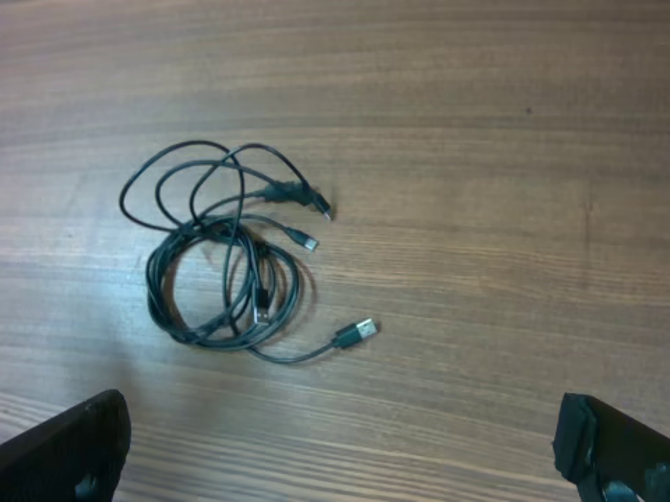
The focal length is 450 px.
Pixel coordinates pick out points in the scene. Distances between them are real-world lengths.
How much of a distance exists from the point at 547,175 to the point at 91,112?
1.583ft

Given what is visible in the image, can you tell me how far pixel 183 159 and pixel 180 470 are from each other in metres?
0.283

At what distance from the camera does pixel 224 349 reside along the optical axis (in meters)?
0.362

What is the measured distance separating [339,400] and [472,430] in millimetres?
94

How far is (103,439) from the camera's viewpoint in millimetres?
87

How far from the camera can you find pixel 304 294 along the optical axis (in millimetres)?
368

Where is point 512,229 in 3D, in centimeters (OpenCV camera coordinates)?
(13.9, -1.7, 34.8)

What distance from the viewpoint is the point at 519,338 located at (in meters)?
0.316

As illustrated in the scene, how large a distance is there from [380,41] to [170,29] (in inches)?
10.26

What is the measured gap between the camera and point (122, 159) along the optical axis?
476 mm

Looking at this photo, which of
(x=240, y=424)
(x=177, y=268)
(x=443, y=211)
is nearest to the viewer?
(x=240, y=424)

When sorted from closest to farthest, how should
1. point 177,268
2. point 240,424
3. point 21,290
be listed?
point 240,424 → point 177,268 → point 21,290

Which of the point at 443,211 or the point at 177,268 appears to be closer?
the point at 443,211

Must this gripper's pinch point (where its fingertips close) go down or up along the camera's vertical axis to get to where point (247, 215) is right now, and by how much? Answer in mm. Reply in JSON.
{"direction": "up", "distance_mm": 66}

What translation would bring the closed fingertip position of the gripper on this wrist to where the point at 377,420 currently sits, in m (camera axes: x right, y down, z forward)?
(0.027, 0.085, 0.223)

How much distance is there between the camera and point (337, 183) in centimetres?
40.3

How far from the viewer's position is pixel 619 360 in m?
0.296

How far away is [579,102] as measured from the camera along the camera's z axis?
377mm

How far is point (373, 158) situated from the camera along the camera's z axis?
0.404 m

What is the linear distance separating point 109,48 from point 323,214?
38.3 cm

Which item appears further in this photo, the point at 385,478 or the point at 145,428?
the point at 145,428

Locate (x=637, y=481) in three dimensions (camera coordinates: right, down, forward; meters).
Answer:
(0.049, 0.038, 0.071)

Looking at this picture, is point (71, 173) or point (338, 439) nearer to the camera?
point (338, 439)

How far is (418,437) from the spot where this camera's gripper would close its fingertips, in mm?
238

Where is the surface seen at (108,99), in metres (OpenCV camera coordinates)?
(-0.256, -0.172, 0.518)

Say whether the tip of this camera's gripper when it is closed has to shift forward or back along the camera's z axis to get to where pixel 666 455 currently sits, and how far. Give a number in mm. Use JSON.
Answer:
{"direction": "back", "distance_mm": 29}

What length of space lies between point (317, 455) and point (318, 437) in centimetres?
1.2
